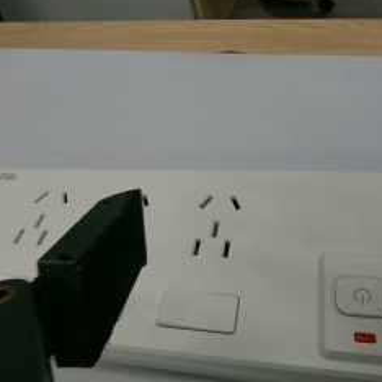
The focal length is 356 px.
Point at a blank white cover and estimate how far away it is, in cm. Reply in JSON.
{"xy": [198, 311], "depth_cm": 13.0}
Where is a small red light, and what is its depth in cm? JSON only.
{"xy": [365, 339], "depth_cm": 11.5}
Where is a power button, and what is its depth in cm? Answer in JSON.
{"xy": [360, 298], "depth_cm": 12.3}
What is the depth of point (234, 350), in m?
0.12
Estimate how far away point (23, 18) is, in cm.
140.2
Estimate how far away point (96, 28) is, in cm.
39.2
